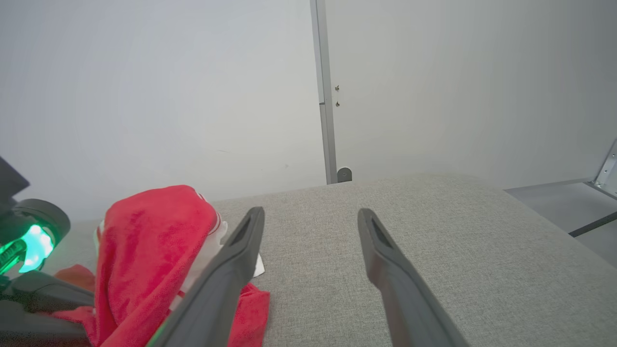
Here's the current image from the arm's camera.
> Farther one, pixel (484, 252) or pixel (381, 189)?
pixel (381, 189)
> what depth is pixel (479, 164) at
662 mm
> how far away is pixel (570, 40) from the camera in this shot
522 mm
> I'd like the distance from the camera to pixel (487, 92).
576 mm
